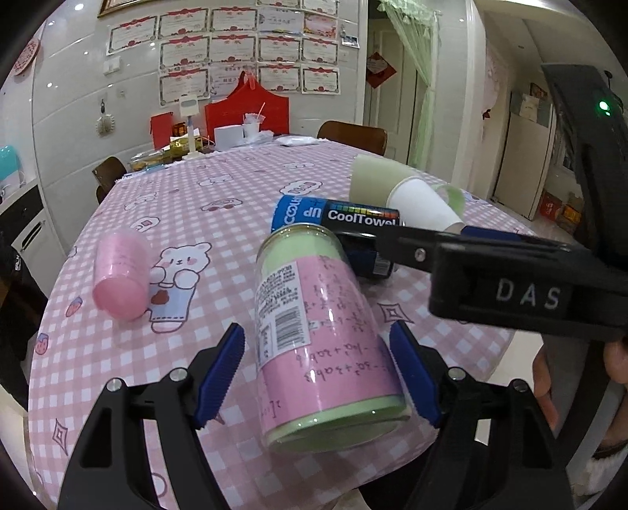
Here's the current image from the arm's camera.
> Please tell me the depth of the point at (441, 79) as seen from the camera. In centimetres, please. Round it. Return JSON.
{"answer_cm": 155}
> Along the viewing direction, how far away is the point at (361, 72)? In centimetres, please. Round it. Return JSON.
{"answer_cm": 130}
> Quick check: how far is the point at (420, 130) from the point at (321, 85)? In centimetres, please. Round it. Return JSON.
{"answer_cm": 118}
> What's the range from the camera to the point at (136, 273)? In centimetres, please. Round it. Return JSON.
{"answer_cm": 16}
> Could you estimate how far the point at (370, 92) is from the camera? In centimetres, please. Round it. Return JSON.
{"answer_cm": 200}
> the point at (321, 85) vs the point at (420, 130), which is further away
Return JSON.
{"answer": "point at (420, 130)"}
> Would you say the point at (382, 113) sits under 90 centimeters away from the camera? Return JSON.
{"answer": false}
